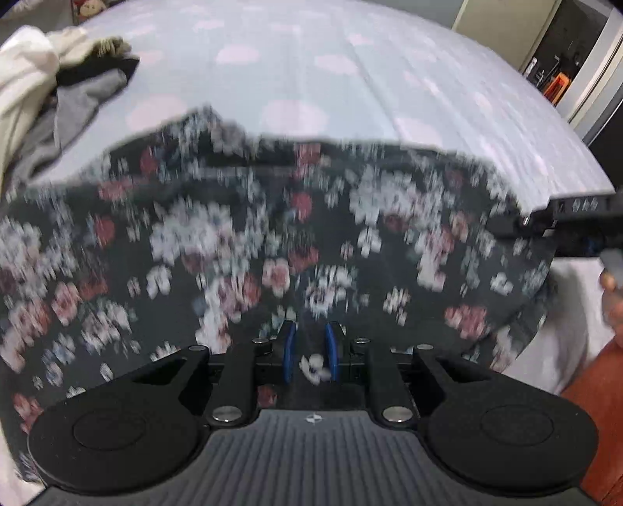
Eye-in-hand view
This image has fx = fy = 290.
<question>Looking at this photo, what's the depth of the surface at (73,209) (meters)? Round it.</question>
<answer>approximately 0.14 meters</answer>
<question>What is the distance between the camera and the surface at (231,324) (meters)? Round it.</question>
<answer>approximately 0.16 meters</answer>
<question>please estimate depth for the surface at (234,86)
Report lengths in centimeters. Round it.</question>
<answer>approximately 29 centimeters</answer>
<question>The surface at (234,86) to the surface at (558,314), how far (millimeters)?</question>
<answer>approximately 434 millimeters</answer>
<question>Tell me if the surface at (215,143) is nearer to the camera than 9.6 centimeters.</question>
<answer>no</answer>
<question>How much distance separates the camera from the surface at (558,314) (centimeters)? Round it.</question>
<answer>approximately 21 centimeters</answer>
